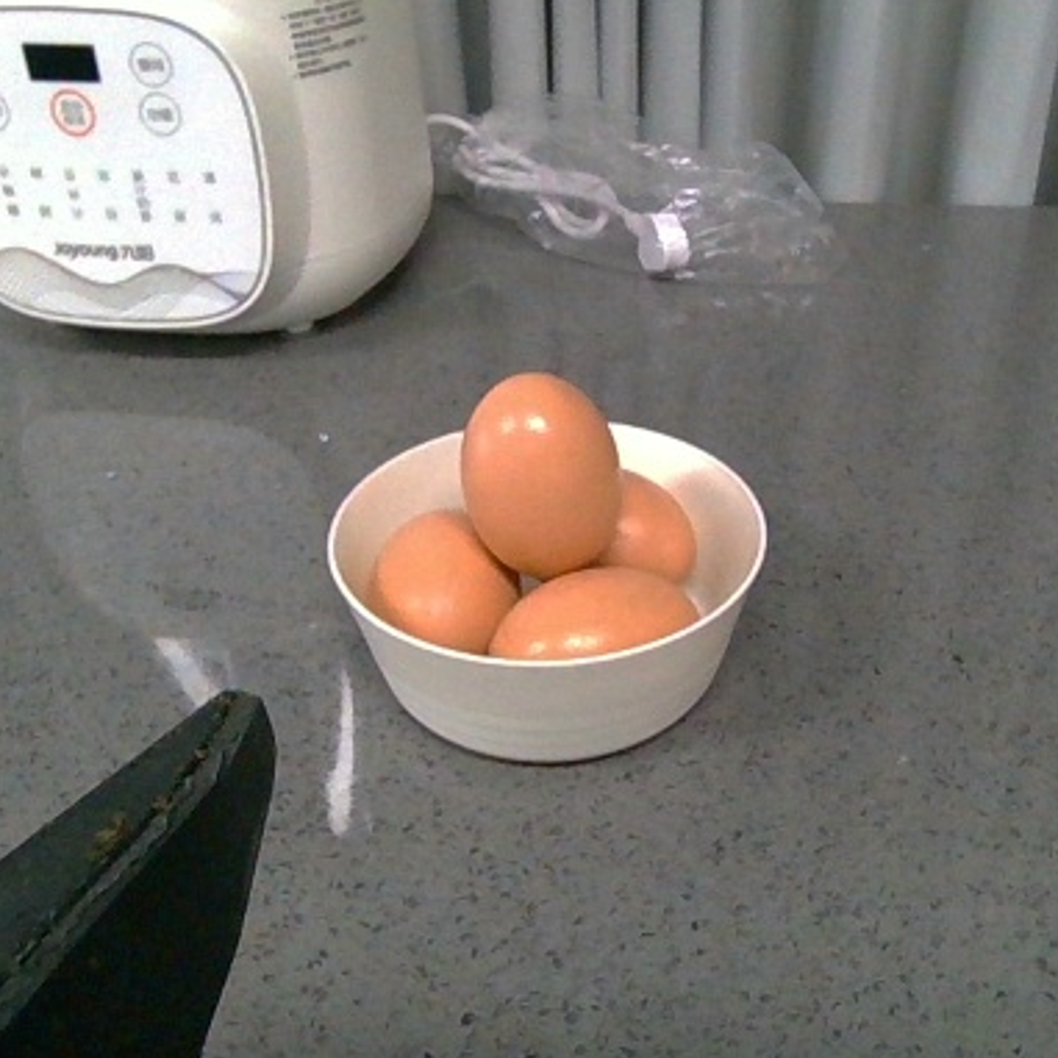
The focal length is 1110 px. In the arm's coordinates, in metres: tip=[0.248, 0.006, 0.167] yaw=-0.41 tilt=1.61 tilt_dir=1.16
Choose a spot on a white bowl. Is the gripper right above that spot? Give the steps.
White bowl: pixel (556, 695)
Going straight down, the gripper lands: below the image
Error right in the image ≈ -0.023 m
Error up in the image ≈ 0.131 m
Image right, in the arm's axes = (cos(yaw), sin(yaw)) = (cos(-0.41), sin(-0.41)) = (0.917, -0.399)
Image up, in the arm's axes = (-sin(yaw), cos(yaw)) = (0.399, 0.917)
Move = error right × image right + error up × image up = -0.023 × (0.917, -0.399) + 0.131 × (0.399, 0.917) = (0.031, 0.129) m
Target = tip + move = (0.248, 0.006) + (0.031, 0.129) = (0.279, 0.135) m
Length of the move = √(0.031² + 0.129²) = 0.133 m
Lined up (within 0.02 m)? 0.133 ≥ 0.02, so no
